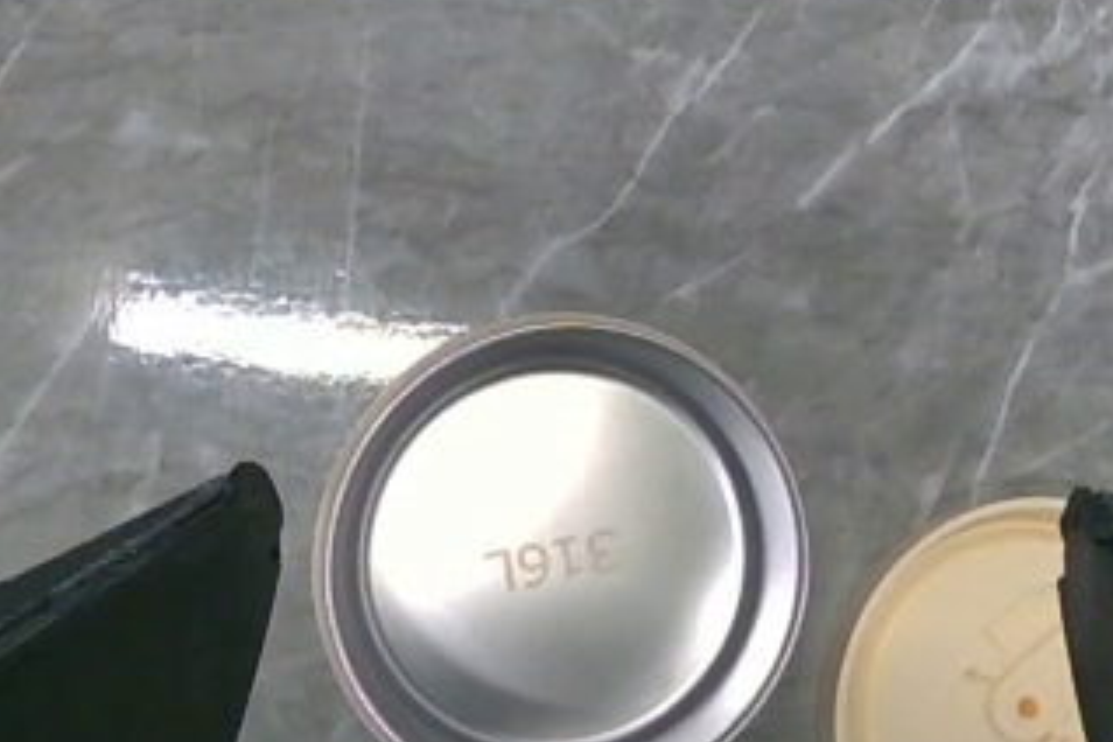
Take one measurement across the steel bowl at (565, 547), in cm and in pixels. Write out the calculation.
True size ≈ 11.4 cm
Edges: (316, 561), (806, 561)
Apparent size = 806 - 316 = 490 px
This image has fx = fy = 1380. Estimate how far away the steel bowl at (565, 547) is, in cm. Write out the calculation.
Depth = focal length · true size / apparent size = 1380 · 11.4 / 490 = 32.1 cm
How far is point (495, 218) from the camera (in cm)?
37.1
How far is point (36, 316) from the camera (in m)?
0.344
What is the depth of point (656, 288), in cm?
37.8
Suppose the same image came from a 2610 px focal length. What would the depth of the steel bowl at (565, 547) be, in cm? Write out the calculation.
Depth = focal length · true size / apparent size = 2610 · 11.4 / 490 = 60.7 cm
